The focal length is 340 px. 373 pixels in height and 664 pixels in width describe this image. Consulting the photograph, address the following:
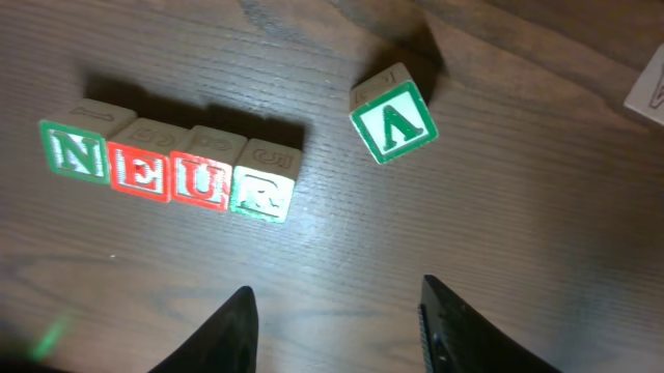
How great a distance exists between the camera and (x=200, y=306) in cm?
27.0

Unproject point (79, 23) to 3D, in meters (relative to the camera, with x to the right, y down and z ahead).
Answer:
(-0.118, -0.077, 0.157)

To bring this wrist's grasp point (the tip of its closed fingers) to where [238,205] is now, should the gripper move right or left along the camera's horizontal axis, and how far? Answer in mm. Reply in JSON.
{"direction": "left", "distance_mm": 46}

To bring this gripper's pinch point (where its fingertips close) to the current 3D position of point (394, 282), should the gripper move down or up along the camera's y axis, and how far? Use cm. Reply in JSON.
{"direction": "down", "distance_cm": 3.5}

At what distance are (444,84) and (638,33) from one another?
0.272ft

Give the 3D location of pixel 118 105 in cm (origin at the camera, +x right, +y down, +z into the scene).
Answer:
(-11.3, -4.3, 17.9)

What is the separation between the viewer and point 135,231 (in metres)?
0.230

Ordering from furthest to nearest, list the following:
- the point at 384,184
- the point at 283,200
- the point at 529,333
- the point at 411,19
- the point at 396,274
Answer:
the point at 529,333
the point at 396,274
the point at 384,184
the point at 283,200
the point at 411,19

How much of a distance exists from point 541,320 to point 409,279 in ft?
0.369

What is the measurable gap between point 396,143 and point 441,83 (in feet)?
0.139

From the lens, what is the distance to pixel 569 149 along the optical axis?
0.178 m

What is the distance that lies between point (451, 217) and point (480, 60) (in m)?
0.093

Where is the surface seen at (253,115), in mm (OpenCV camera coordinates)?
(-40, -37, 178)

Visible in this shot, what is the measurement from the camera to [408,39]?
15.3 cm

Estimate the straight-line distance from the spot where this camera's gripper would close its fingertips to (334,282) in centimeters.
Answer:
15.4

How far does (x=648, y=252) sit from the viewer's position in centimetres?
21.2

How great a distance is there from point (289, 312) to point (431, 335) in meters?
0.202

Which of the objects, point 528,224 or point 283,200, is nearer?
point 283,200

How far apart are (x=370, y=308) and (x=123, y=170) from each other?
192 mm

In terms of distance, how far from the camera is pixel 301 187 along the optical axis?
0.660ft

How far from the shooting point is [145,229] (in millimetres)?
228

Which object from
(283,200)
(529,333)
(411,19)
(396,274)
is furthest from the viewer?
(529,333)

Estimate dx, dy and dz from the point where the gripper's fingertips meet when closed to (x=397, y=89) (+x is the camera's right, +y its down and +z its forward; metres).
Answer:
(0.028, -0.074, 0.041)

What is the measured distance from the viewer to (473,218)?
0.206 m

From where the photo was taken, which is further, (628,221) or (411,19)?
(628,221)

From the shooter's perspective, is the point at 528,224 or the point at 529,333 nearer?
the point at 528,224

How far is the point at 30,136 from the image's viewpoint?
0.633 feet
